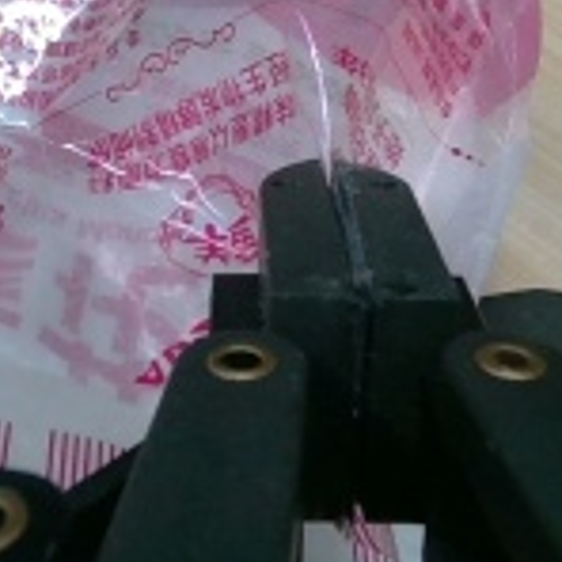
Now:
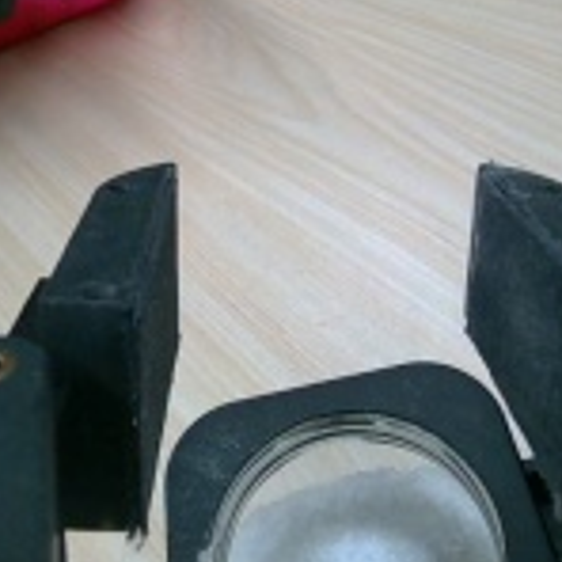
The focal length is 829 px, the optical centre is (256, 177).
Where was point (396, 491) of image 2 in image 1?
hidden
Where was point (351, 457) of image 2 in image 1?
hidden
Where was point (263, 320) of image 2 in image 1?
hidden
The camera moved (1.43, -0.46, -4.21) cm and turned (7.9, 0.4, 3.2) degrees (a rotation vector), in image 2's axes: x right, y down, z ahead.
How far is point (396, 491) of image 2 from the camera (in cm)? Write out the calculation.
In image 1: hidden, so can't triangulate
Estimated depth ≈ 17.3 cm
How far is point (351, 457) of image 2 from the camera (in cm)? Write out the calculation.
In image 1: hidden, so can't triangulate
Estimated depth ≈ 17.9 cm
